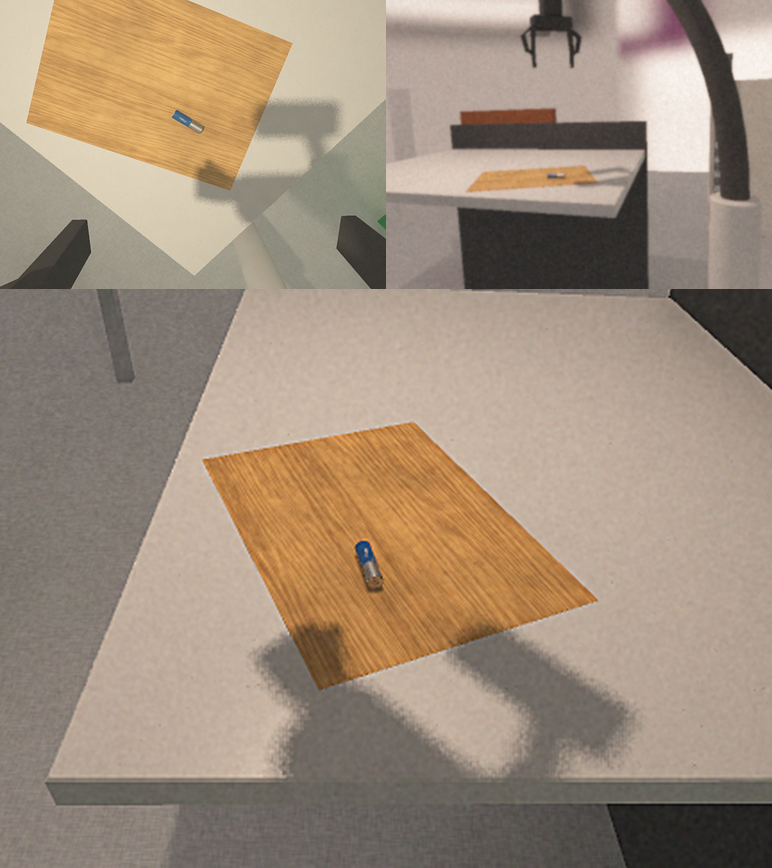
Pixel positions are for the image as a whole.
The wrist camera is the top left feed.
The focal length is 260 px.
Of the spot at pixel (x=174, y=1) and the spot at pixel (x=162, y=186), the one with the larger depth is the spot at pixel (x=162, y=186).
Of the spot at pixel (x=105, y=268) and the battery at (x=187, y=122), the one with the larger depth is the spot at pixel (x=105, y=268).
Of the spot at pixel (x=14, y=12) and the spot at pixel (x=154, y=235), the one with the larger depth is the spot at pixel (x=154, y=235).
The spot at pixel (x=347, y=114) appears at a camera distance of 41.9 cm.
